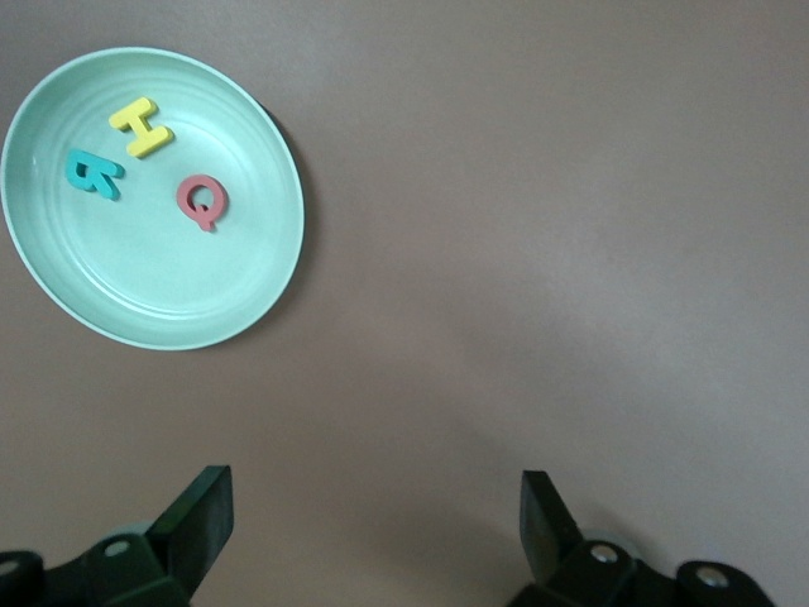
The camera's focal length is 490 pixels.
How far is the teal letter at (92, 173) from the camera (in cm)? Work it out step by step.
Actual size ≈ 3.1 cm
Edges: (66, 165), (111, 180)
Size in the image = √((111 − 66)² + (180 − 165)²) = 47 px
Depth = focal length × actual size / size in the image = 490 × 3.1 / 47 = 32.3 cm
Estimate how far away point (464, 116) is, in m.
0.347
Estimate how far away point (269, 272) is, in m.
0.352
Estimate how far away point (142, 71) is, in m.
0.318
